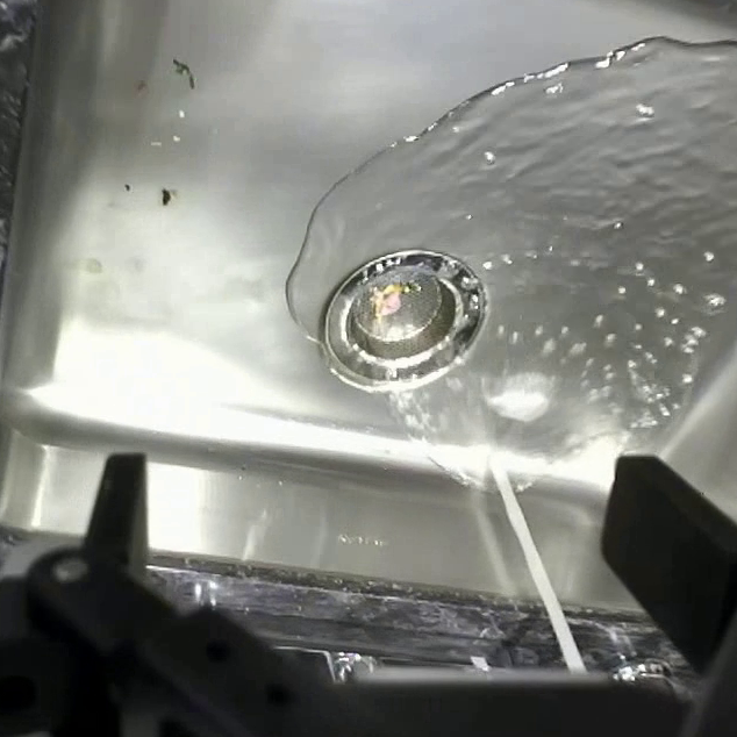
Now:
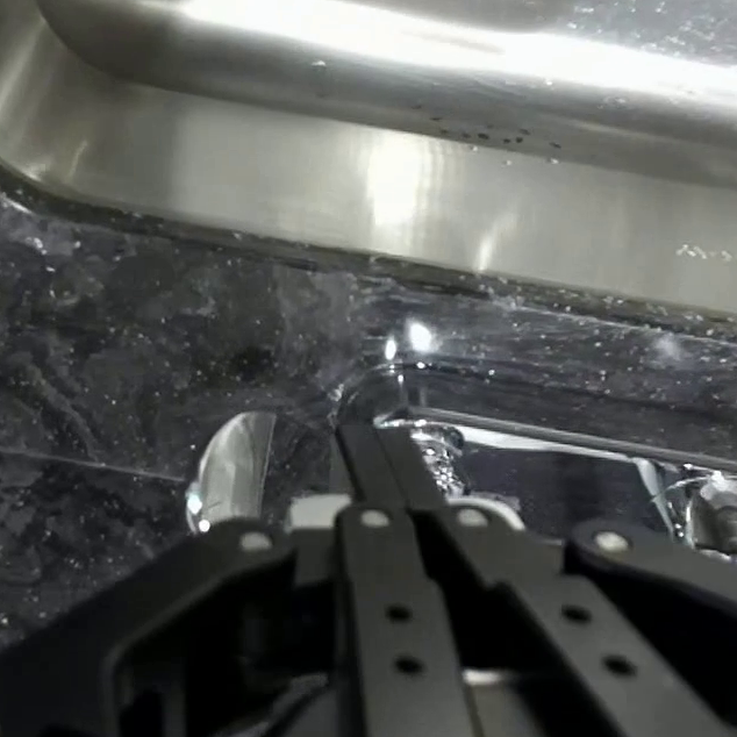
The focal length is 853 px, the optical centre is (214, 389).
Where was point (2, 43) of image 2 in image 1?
[1, 464]
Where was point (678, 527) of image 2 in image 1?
[337, 679]
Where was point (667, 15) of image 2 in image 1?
[332, 407]
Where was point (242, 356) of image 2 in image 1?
hidden
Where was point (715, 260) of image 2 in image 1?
[356, 540]
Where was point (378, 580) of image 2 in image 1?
on the gripper
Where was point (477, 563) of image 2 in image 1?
on the gripper
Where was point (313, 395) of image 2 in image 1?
hidden
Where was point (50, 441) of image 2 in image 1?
hidden
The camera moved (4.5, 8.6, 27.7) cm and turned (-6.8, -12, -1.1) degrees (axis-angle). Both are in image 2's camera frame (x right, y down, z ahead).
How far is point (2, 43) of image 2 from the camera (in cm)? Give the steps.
Match in image 1: (1, 464)
Lens distortion: small
With the camera's turn undone = (1, 464) rotated by (6.8, 12, 1.1) degrees = (184, 359)
Shift in y = 359 - 43 = 316 px
Pixels from centre = 359 - 389 = -30 px
Depth = (focal length × move down - pixels from centre × move ahead) / shift = (853 × 8.6 - (-30) × 27.7) / 316 = (7335.8 - (-831)) / 316 = 8166.8 / 316 = 25.8 cm
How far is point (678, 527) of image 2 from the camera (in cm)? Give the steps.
Match in image 1: (337, 679)
Lens distortion: small
With the camera's turn undone = (337, 679) rotated by (6.8, 12, 1.1) degrees = (516, 586)
Shift in x = 516 - 678 = -162 px
Pixels from centre = 516 - 214 = 302 px
Depth = (focal length × move right - pixels from centre × move ahead) / shift = (853 × 4.5 - 302 × 27.7) / (-162) = (3838.5 - 8365.4) / (-162) = -4526.9 / (-162) = 27.9 cm
